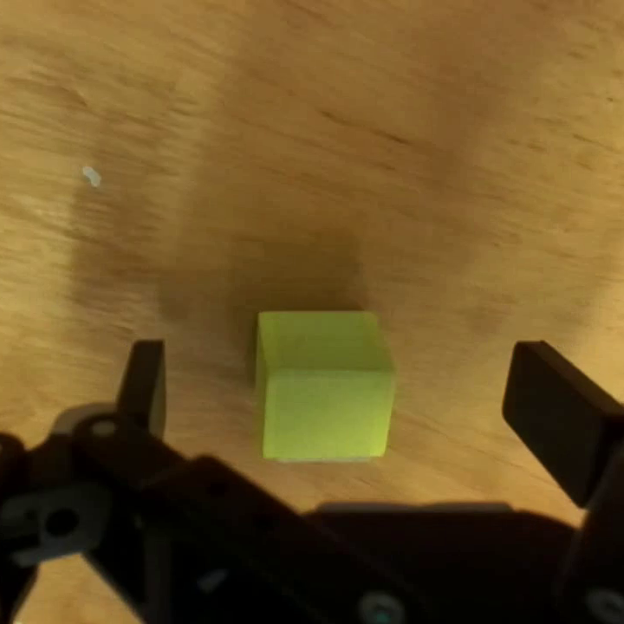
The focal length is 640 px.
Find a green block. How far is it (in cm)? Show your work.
Position in the image: (322, 354)
Opposite edges: (324, 312), (326, 459)
Span in pixels = √((326 − 324)² + (459 − 312)²) = 147 px
Physical span ≈ 4.0 cm
Distance = focal length × physical span ÷ span in pixels = 640 × 4.0 ÷ 147 = 17.4 cm
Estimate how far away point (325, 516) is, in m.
0.10
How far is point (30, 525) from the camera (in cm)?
11.1
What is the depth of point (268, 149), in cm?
17.0
